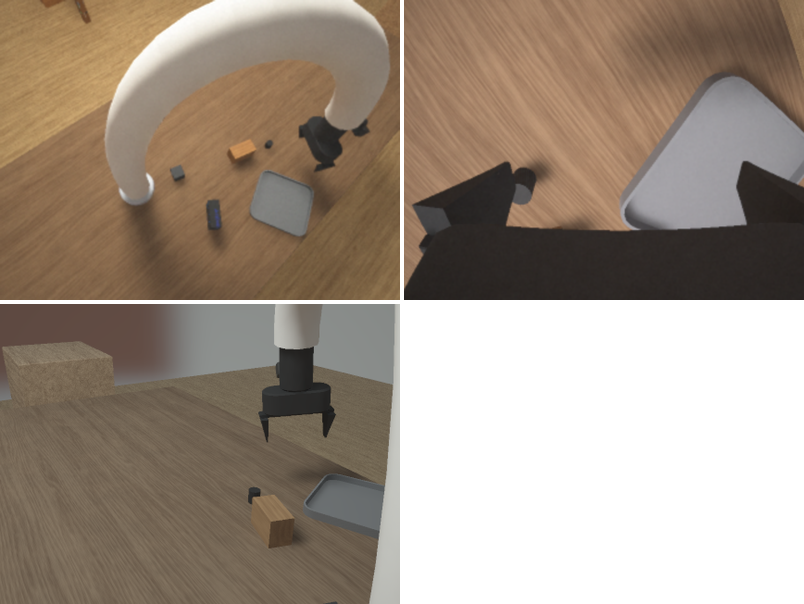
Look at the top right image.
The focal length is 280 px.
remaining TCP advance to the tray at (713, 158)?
10 centimeters
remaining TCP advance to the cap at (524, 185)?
6 centimeters
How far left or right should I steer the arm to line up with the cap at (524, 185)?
left by 7 centimeters
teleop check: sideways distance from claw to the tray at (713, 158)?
right by 7 centimeters
